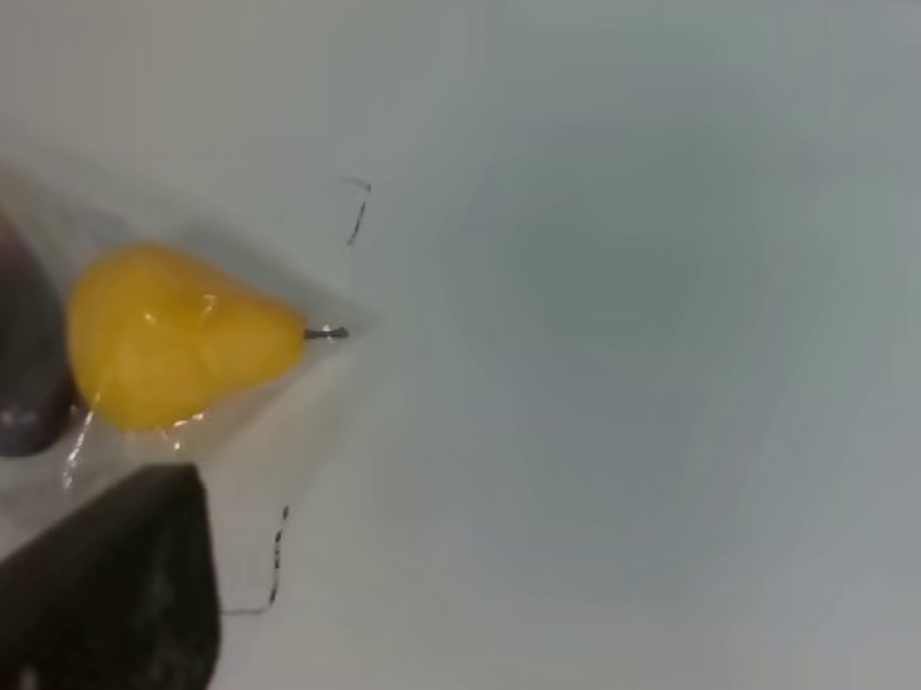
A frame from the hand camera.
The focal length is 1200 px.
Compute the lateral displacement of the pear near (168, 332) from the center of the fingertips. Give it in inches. Best guess: 7.1 inches to the left.
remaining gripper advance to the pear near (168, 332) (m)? 0.322 meters in the pointing direction.
